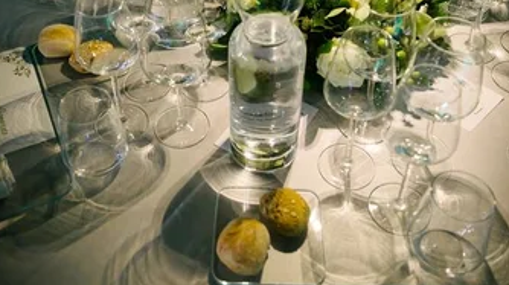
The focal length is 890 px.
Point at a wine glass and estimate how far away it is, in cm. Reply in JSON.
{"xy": [357, 101], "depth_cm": 91.3}
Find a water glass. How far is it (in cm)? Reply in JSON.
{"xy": [453, 224], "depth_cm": 88.2}
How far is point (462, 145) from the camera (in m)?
0.987
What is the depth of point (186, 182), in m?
0.944
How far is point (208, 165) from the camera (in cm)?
96.4
